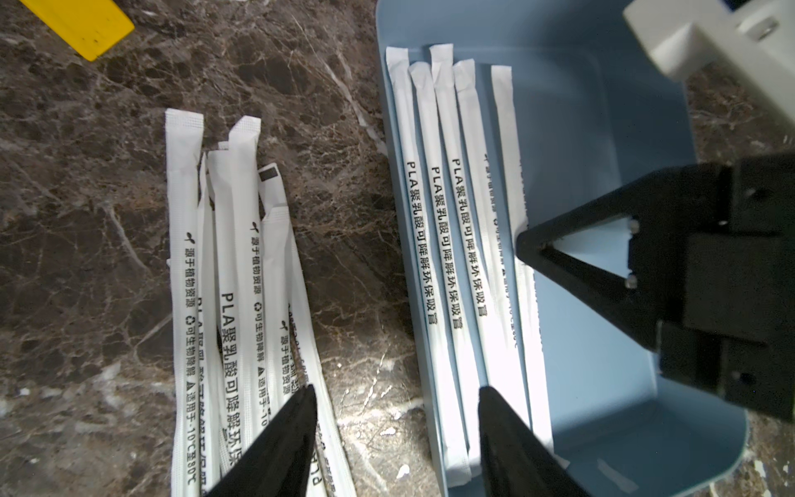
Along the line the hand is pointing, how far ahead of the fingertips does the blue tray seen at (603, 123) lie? 155 millimetres
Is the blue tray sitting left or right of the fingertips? right
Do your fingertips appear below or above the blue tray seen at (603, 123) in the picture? below
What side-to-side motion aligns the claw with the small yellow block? left 149 millimetres
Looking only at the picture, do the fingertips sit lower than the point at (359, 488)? no
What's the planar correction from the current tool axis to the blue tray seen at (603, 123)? right 156 millimetres and up 68 millimetres
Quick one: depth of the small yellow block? 137 millimetres
